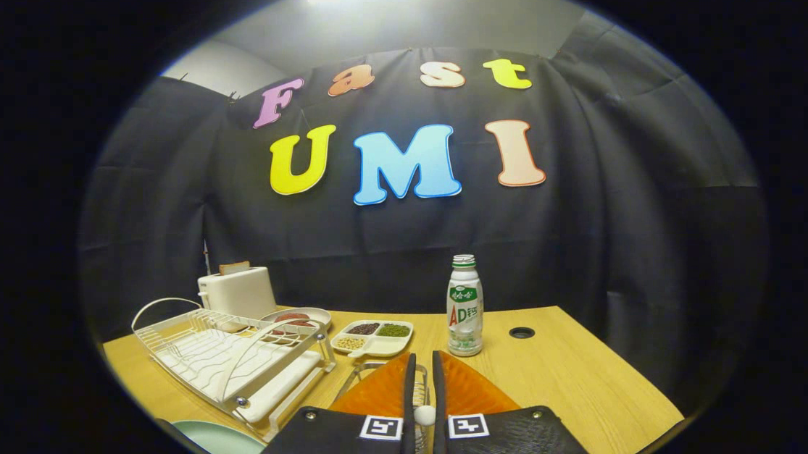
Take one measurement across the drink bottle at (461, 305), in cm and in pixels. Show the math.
Real span ≈ 6.0 cm
Edges: (446, 305), (483, 305)
Apparent span = 483 - 446 = 37 px
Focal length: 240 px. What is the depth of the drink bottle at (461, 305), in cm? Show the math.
Distance = focal length × real span / apparent span = 240 × 6.0 / 37 = 38.9 cm
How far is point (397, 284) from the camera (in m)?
0.736
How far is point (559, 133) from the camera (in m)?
0.619
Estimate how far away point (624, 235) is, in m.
0.527
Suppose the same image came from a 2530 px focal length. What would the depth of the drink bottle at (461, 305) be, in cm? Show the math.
Distance = focal length × real span / apparent span = 2530 × 6.0 / 37 = 410.3 cm
